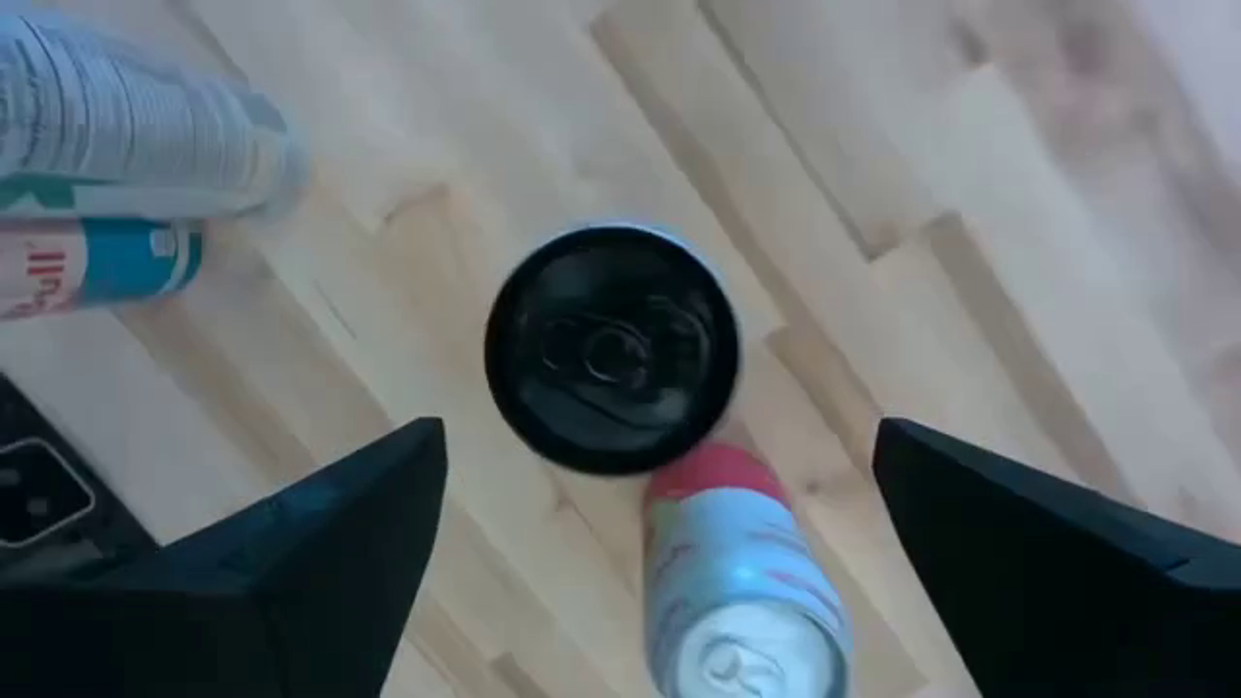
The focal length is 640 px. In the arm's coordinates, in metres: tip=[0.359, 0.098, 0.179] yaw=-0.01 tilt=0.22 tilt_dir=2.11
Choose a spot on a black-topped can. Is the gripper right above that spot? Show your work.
Black-topped can: at (611, 349)
Where the gripper would land: (682, 408)
Gap right in the image ≈ -0.015 m
Gap up in the image ≈ 0.013 m
Image right, in the arm's axes = (cos(yaw), sin(yaw)) = (cos(-0.01), sin(-0.01)) = (1.000, -0.010)
Image up, in the arm's axes = (-sin(yaw), cos(yaw)) = (0.010, 1.000)
Move = gap right * image right + gap up * image up = -0.015 * (1.000, -0.010) + 0.013 * (0.010, 1.000) = (-0.015, 0.013) m
Target = tip + move = (0.359, 0.098) + (-0.015, 0.013) = (0.344, 0.111) m
Distance to move = sqrt((-0.015)^2 + 0.013^2) = 0.01985 m
Lined up (within 0.02 m)? 0.01985 < 0.02, so yes
